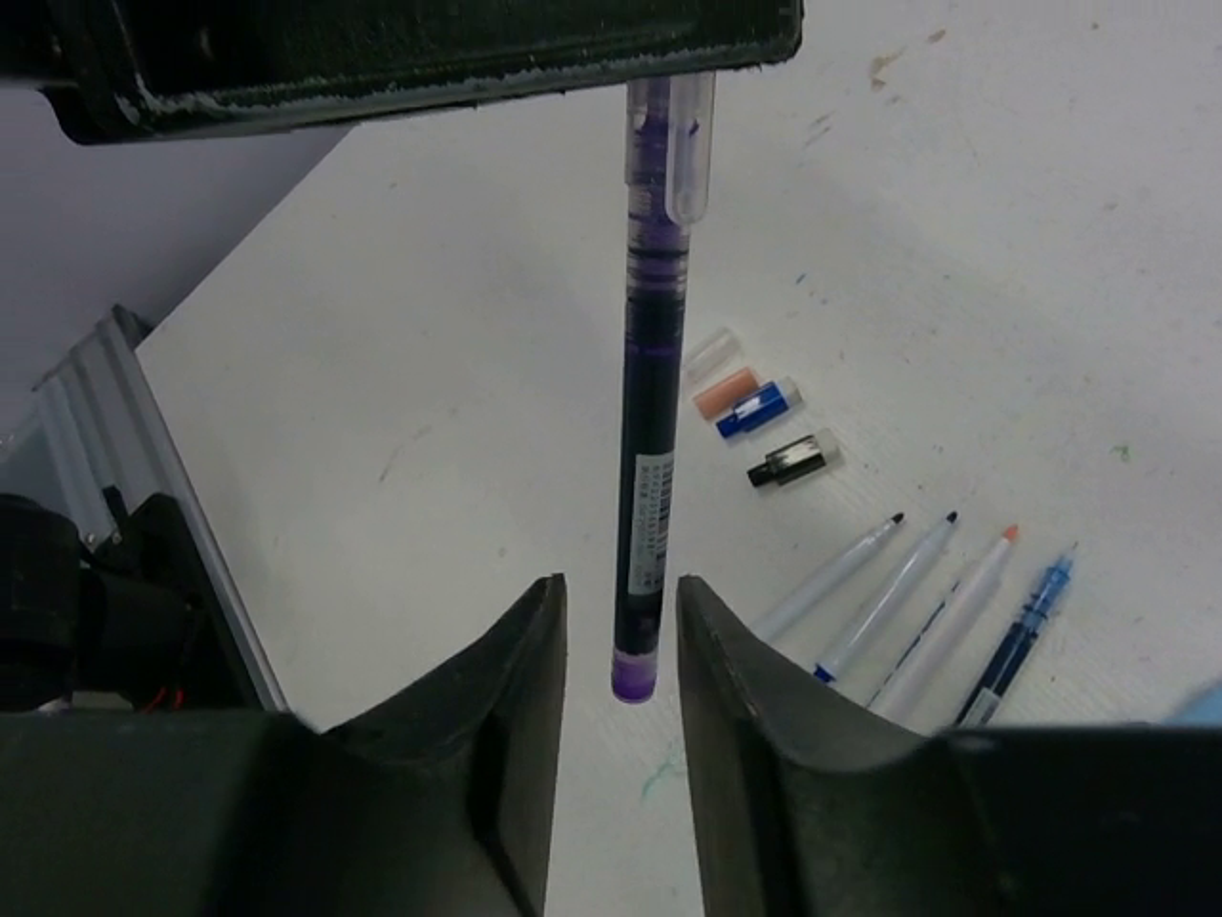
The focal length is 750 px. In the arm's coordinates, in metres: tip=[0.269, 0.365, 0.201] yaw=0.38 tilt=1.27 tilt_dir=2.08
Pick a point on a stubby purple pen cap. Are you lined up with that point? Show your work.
Stubby purple pen cap: pixel (634, 673)
Going straight down, the gripper lands at: (791, 663)
Gap right in the picture ≈ 0.001 m
Gap up in the picture ≈ -0.022 m
Picture right, in the arm's axes = (cos(yaw), sin(yaw)) = (cos(0.38), sin(0.38)) = (0.929, 0.371)
Picture up, in the arm's axes = (-sin(yaw), cos(yaw)) = (-0.371, 0.929)
Move = gap right × picture right + gap up × picture up = 0.001 × (0.929, 0.371) + (-0.022) × (-0.371, 0.929) = (0.009, -0.020) m
Target = tip + move = (0.269, 0.365) + (0.009, -0.020) = (0.278, 0.345) m
Length of the move = √(0.009² + (-0.020)²) = 0.022 m
Lined up (within 0.02 m)? 0.022 ≥ 0.02, so no
